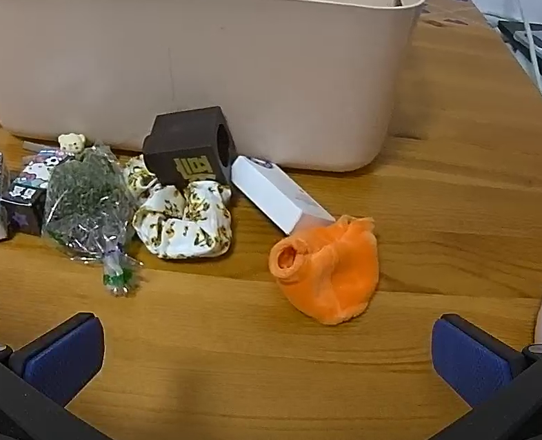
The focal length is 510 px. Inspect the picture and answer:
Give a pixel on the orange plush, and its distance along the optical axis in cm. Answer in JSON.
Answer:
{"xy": [328, 277], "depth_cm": 24.9}

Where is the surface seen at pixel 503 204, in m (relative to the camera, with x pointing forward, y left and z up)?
(0.327, -0.159, 0.010)

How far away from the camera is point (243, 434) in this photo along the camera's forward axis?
8.07 inches

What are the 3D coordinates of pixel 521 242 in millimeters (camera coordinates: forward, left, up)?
(300, -159, -15)

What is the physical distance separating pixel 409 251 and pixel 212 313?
119 mm

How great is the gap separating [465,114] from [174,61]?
0.853 feet

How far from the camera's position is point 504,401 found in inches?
2.88

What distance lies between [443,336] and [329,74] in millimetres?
187

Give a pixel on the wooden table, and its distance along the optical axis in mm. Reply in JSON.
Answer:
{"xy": [208, 361], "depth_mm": 232}

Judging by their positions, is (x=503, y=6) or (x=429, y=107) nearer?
(x=429, y=107)

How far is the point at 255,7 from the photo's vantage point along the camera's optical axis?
25.0 centimetres

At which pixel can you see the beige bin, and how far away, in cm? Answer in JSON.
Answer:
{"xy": [194, 74], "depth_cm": 28.3}

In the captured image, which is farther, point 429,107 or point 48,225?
point 429,107

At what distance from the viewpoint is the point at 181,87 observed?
291mm

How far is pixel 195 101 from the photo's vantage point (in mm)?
297

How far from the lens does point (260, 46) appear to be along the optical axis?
10.50 inches

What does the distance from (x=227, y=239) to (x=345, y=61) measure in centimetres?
11.6

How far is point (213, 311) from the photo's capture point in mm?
252

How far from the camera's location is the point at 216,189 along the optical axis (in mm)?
288

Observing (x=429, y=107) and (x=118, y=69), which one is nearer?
(x=118, y=69)
